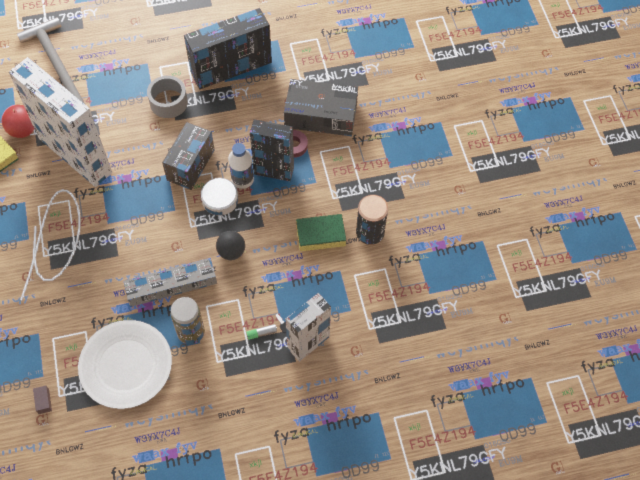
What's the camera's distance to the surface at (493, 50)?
About 2.41 m from the camera.
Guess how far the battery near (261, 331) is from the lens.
2.03 m or so.
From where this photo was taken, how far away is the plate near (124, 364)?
2.01 m, roughly.
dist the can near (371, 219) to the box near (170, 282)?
0.46 m
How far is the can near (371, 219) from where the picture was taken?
Looks like 2.04 m.
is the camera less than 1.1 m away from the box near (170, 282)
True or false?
false
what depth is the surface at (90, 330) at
The camera is 2.05 m from the surface at (90, 330).
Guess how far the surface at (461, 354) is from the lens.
Looks like 2.03 m.
